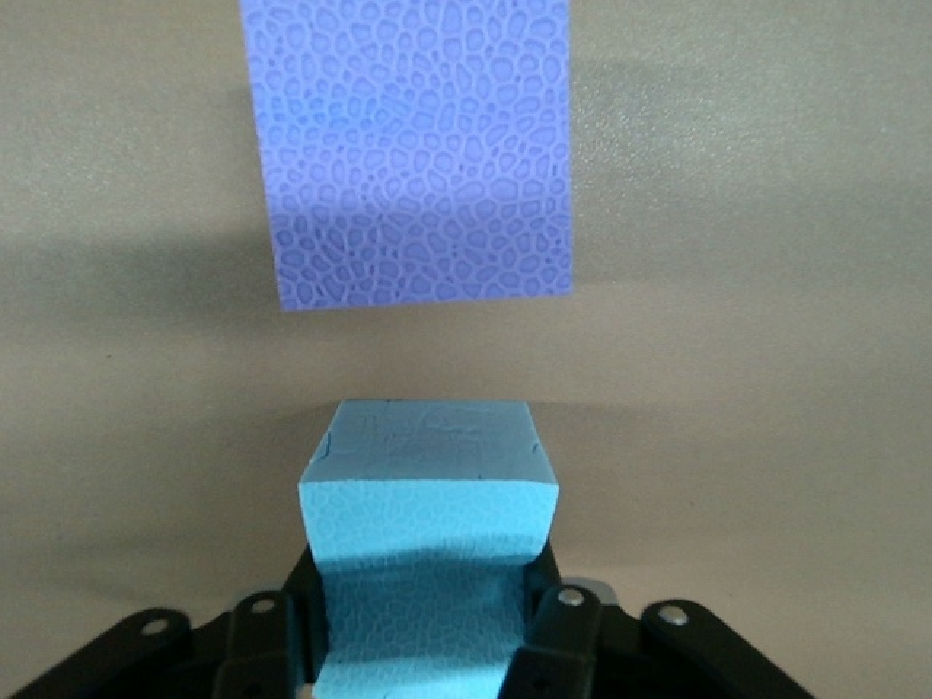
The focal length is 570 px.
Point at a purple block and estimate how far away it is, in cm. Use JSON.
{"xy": [412, 117], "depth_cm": 10.1}
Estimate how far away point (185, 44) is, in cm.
15.2
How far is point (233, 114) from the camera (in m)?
0.16
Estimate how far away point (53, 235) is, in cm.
16.3
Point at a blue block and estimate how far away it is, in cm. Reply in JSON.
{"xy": [428, 498], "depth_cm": 12.1}
